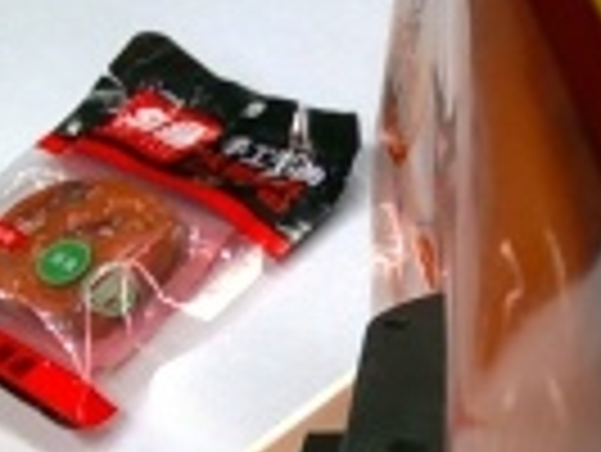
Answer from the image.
Can you tell me which is farther away, the point at (187, 431) or the point at (250, 237)? Answer: The point at (250, 237) is farther.
Find the depth of the point at (268, 259). Answer: It's about 34.7 centimeters away.
the point at (241, 390) or the point at (377, 74) nearer to camera Answer: The nearer one is the point at (241, 390).
